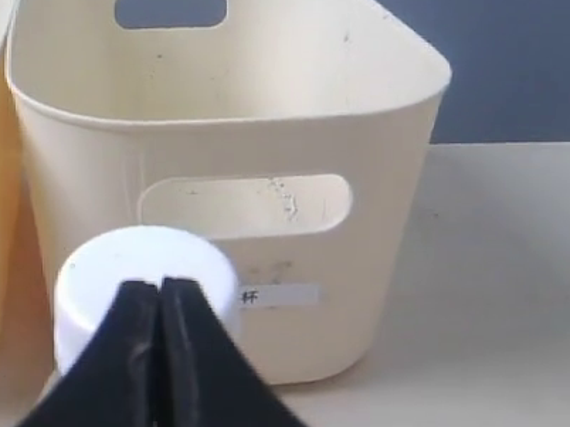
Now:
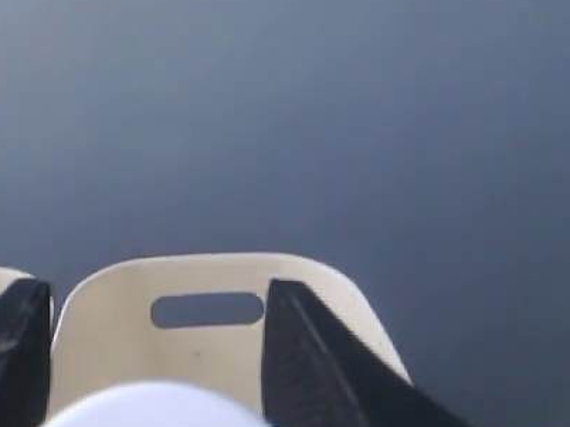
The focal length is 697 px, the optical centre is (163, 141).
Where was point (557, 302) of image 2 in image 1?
[490, 85]
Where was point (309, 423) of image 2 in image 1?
on the gripper
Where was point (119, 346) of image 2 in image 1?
[83, 39]
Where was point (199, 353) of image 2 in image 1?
[161, 56]
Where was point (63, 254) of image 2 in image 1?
hidden
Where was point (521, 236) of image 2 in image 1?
[461, 16]
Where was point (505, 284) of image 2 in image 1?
hidden
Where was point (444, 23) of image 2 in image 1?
out of view
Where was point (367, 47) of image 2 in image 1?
out of view
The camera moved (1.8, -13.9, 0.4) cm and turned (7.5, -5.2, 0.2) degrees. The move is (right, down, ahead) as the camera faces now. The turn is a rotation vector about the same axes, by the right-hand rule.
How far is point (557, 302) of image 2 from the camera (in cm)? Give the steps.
In image 1: (490, 85)
Lens distortion: small
Corrected for the turn = (490, 85) rotated by (-7.5, 5.2, -0.2) degrees = (570, 175)
Shift in y = 175 − 302 = -127 px
Pixels from centre = 175 − 141 = 34 px
Depth = (focal length × move down − pixels from centre × move ahead) ÷ shift = (697 × (-13.9) − 34 × 0.4) ÷ (-127) = (-9688.3 − 13.6) ÷ (-127) = -9701.9 ÷ (-127) = 76.4 cm
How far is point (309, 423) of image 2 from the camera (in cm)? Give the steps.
In image 1: it moves with the camera, so can't triangulate
Depth by eye ≈ 9.2 cm
